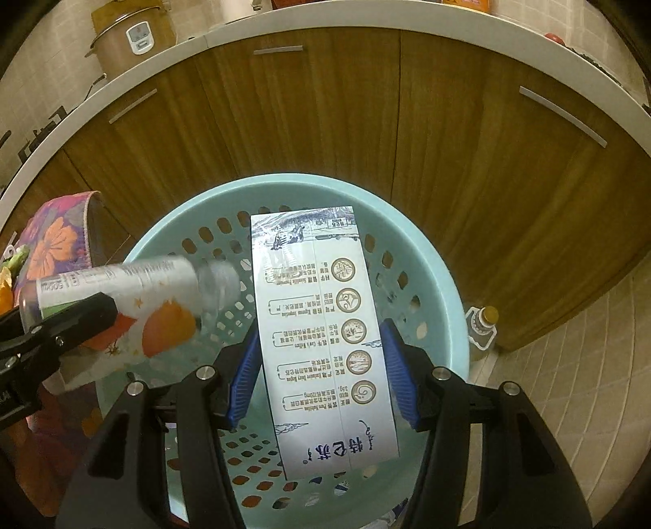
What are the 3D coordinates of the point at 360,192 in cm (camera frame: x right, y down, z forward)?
(2.7, -5.3, 18.0)

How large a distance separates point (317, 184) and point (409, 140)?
11.06 inches

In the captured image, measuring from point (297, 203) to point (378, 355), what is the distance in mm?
147

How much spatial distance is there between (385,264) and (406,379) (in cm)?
11.9

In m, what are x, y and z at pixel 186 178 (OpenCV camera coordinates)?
(-0.408, -0.251, 0.626)

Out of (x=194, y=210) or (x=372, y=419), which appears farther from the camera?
(x=194, y=210)

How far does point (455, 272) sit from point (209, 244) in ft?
1.72

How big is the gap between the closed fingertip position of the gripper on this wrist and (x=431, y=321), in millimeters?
63

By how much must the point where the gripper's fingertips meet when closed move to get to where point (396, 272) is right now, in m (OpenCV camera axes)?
(0.051, -0.030, 0.049)

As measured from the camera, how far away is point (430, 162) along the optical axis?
0.38 metres

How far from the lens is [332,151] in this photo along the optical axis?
1.689 ft

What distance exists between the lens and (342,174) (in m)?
0.55

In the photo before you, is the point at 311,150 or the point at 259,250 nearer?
the point at 259,250

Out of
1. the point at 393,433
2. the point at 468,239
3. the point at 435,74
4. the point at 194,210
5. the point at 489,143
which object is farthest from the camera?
the point at 468,239

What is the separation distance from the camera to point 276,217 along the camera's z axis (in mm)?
118

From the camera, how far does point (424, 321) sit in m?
0.15

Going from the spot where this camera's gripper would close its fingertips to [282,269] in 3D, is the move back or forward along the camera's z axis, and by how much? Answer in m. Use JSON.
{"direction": "back", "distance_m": 0.019}

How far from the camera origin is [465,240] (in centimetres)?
45.1

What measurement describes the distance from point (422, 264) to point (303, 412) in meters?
0.11

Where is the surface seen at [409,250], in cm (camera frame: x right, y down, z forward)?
(5.4, -0.9, 15.4)

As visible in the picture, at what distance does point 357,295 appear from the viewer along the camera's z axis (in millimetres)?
110

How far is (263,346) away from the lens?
99mm

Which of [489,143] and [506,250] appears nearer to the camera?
[489,143]

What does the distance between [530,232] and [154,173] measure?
866mm

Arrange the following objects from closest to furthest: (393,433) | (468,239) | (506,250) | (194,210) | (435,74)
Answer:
(393,433) < (194,210) < (435,74) < (506,250) < (468,239)

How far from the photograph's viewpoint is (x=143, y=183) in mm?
516

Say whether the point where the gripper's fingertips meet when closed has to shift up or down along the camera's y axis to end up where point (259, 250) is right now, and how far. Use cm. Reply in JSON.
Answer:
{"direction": "up", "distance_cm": 4.3}
